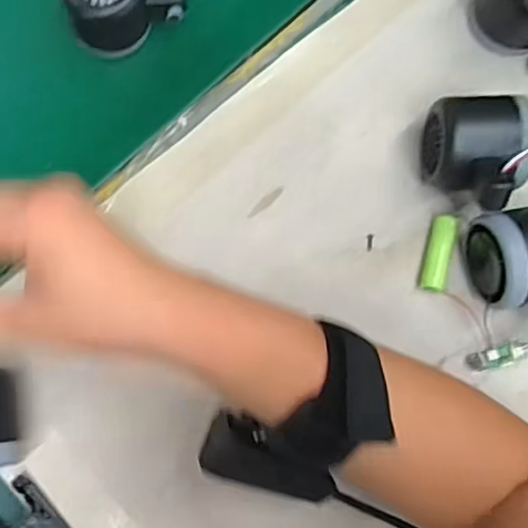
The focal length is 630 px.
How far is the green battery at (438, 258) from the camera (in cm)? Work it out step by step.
Endpoints: (446, 213), (430, 293)
Actual size ≈ 5.2 cm
Size in the image = √((446 - 430)² + (293 - 213)²) = 82 px
Distance from the camera = focal length · actual size / size in the image = 630 · 5.2 / 82 = 40.0 cm
